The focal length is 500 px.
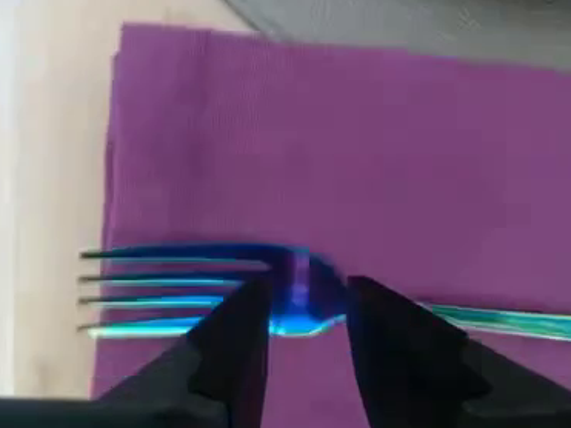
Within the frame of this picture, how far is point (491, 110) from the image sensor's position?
0.136 metres

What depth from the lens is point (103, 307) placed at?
0.454 ft

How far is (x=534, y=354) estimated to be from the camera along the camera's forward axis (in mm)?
140

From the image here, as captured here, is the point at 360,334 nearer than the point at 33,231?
Yes

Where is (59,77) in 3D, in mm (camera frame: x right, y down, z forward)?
(-65, -39, 139)

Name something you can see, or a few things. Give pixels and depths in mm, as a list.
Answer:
- fork (183, 294): 136 mm
- napkin (462, 148): 137 mm

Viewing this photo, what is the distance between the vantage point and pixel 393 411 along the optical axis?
8.1cm

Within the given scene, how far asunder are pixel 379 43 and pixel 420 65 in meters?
0.013

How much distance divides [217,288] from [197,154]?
0.120 ft

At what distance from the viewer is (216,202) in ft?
0.437

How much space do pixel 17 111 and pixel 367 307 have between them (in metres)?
0.114

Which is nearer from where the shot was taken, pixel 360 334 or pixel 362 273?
pixel 360 334

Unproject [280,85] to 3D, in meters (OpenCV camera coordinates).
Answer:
(-0.001, -0.034, 0.133)

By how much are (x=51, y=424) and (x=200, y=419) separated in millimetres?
14

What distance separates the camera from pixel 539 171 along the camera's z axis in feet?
0.451

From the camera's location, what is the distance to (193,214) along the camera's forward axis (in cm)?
13.3

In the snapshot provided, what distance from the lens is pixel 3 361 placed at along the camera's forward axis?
14.7cm
